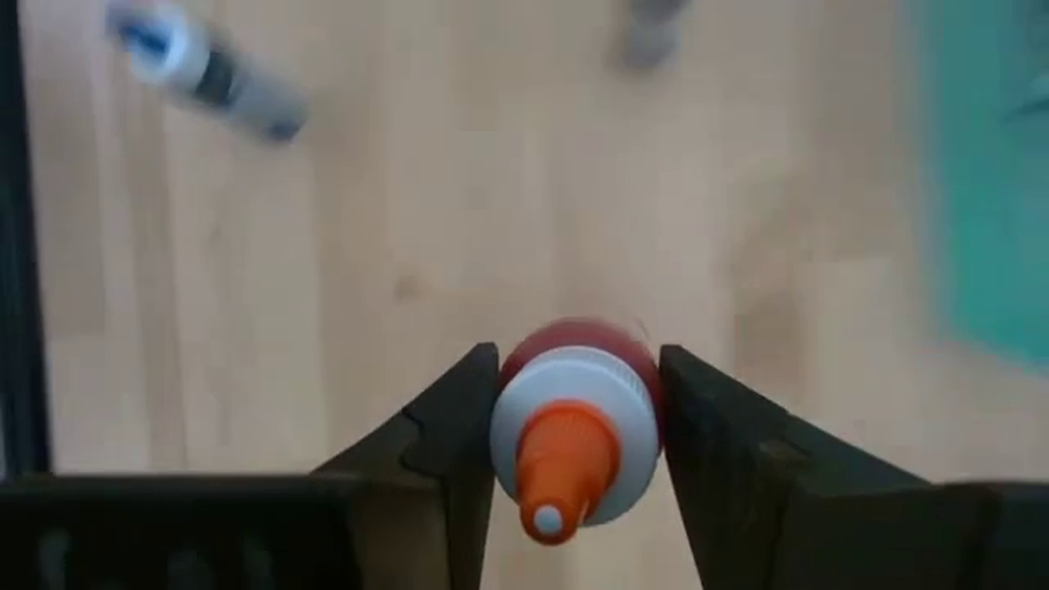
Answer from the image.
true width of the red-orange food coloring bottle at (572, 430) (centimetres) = 2.6
